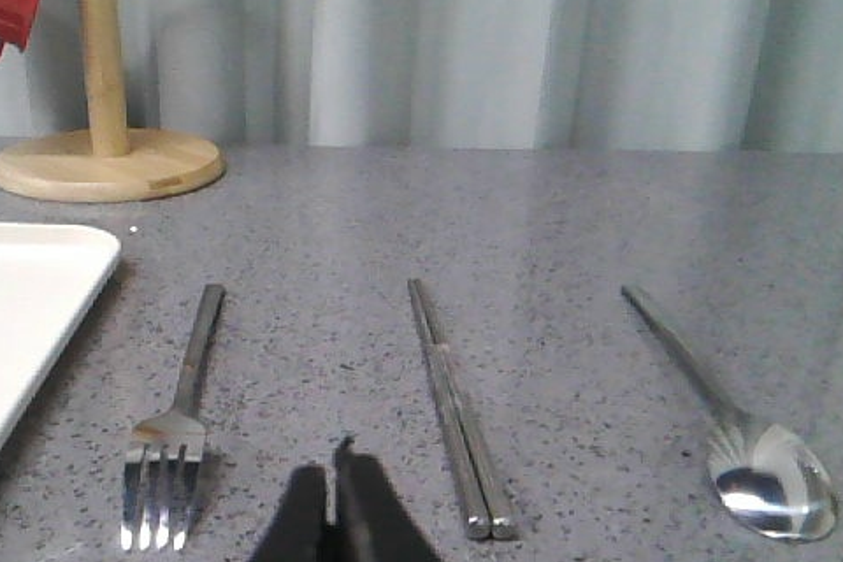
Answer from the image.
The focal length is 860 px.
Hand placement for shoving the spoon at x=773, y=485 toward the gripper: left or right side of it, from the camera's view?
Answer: Right.
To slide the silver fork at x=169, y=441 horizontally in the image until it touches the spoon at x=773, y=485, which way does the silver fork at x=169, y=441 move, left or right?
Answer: Right.
